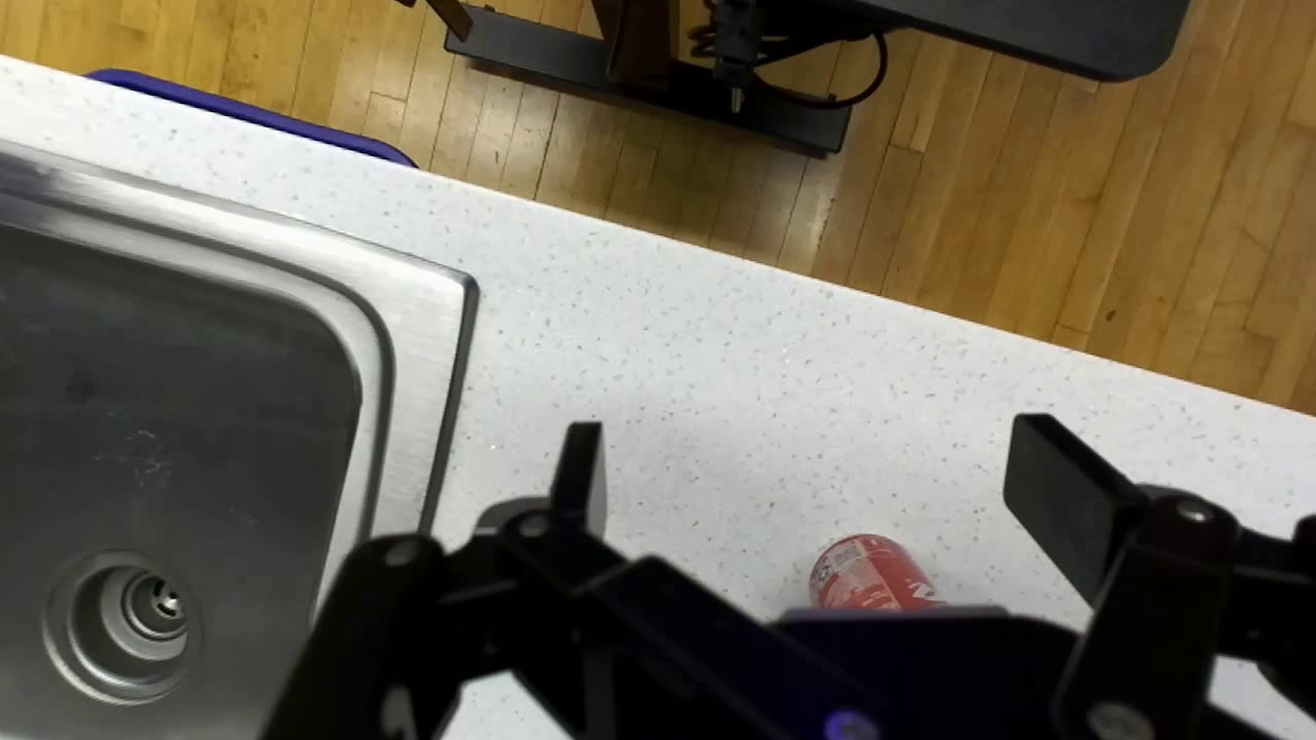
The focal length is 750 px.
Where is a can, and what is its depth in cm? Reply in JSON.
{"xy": [869, 575], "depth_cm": 34.5}
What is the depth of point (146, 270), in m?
0.377
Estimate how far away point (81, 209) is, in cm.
36.2
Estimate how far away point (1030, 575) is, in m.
0.398
